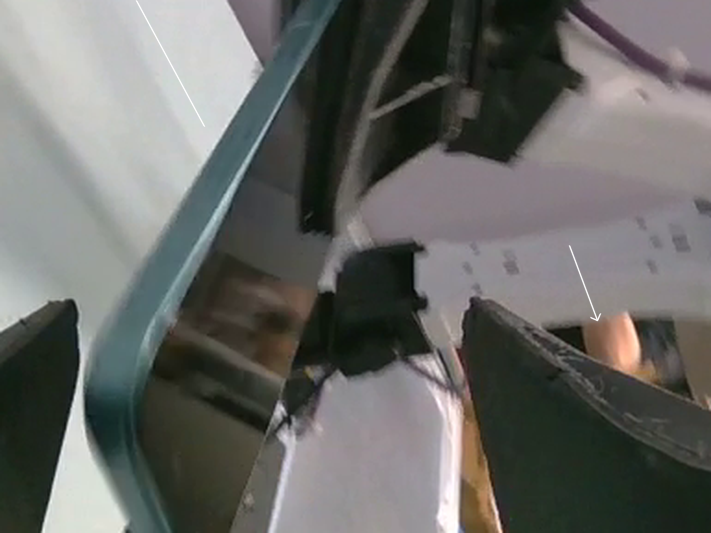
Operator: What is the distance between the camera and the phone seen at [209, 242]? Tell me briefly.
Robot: Estimated at 11.4 cm.
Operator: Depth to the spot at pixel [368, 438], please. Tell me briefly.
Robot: That's 78.6 cm.
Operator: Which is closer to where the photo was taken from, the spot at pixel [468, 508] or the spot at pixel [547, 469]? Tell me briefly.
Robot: Should be the spot at pixel [547, 469].
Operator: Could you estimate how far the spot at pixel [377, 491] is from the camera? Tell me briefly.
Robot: Roughly 77.8 cm.
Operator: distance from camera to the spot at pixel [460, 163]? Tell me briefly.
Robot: Close to 82.5 cm.
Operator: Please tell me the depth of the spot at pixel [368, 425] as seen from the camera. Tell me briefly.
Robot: Roughly 79.3 cm.
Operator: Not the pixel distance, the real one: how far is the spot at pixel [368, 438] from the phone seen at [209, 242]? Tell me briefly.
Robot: 69.8 cm or so.
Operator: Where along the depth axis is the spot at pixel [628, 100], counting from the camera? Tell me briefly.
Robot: Depth: 35.4 cm.
